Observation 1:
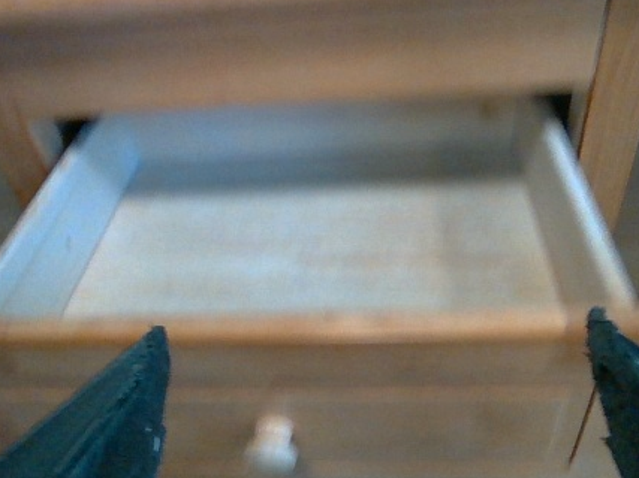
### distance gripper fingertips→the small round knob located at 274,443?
around 206 mm

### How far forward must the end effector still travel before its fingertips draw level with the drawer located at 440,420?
around 113 mm

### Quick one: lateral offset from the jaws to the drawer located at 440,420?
47 mm to the right

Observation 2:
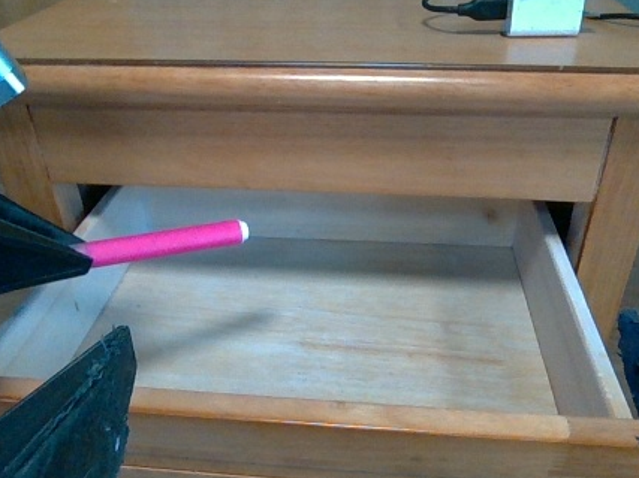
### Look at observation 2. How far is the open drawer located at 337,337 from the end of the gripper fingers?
around 350 mm

